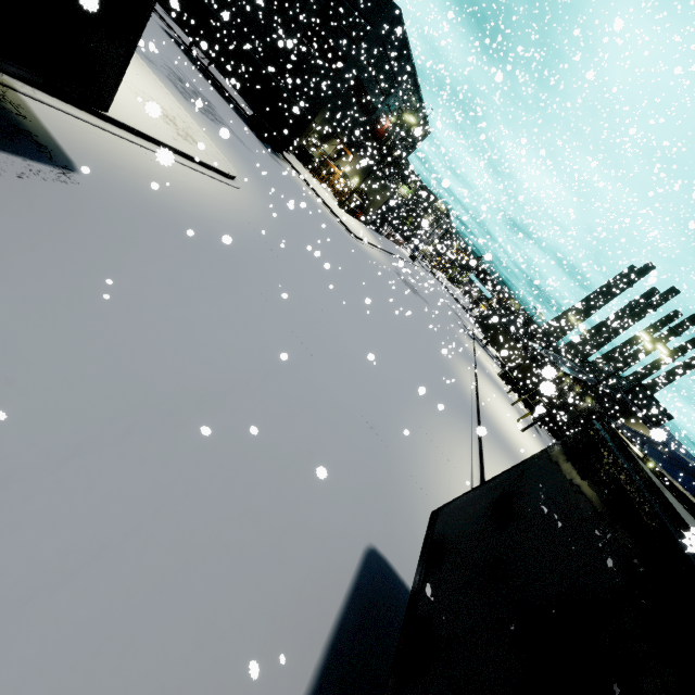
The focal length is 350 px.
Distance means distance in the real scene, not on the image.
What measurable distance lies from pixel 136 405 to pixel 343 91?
127 ft

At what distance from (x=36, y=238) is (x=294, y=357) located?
17.1 feet

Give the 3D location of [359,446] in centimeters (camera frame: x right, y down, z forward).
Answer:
(29, 233, 814)

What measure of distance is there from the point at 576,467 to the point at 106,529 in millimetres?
5111

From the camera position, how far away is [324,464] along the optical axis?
22.1ft

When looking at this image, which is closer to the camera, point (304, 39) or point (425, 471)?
point (425, 471)

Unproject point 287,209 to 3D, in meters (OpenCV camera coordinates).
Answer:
(-3.27, -7.51, 18.86)

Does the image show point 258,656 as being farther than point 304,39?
No

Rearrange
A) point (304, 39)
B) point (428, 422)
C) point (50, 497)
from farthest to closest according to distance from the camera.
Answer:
point (304, 39) → point (428, 422) → point (50, 497)

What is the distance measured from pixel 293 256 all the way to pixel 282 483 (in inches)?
407

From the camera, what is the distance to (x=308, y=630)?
4363 mm

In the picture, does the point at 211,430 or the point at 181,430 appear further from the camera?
the point at 211,430

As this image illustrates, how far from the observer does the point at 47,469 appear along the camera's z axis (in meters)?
3.49

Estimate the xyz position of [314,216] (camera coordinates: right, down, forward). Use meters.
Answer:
(-2.21, -8.73, 23.19)

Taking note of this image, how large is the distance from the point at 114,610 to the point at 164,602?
45 cm

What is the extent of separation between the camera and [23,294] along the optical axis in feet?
14.9

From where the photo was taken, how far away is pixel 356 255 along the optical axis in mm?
25141

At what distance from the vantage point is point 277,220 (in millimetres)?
15852

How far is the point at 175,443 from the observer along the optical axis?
15.5 ft

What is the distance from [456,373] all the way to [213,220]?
59.0 feet

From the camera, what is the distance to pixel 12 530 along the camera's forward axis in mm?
3021

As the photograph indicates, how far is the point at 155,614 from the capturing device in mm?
3361

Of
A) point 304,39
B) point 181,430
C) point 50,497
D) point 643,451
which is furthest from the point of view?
point 304,39
